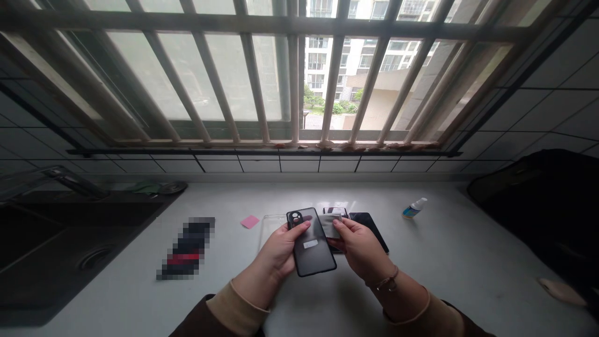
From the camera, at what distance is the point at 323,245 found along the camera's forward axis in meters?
0.314

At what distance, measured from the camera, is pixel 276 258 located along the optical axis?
278mm

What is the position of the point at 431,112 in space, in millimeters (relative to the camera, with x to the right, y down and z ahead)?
(404, -240, 476)

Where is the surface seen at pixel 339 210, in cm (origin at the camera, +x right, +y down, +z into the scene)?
(11.8, 18.3, 49.5)

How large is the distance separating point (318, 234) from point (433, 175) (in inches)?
24.00

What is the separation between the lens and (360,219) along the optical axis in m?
0.462

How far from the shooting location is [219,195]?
0.553 meters

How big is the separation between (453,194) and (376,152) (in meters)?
0.371

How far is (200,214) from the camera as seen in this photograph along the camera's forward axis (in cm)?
45.9

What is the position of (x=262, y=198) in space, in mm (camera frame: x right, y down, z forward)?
(-148, 138, 540)

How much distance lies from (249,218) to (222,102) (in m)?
0.456

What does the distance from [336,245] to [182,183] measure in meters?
0.649

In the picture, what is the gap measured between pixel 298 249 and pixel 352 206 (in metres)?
0.273

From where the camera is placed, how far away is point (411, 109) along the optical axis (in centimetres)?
65.9

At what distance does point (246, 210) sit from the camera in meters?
0.481

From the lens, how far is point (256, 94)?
412 millimetres

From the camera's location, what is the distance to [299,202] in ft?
1.721
